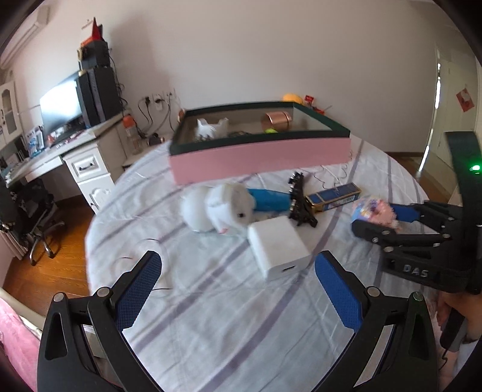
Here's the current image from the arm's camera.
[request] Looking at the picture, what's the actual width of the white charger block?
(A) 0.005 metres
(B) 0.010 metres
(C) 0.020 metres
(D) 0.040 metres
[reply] (D)
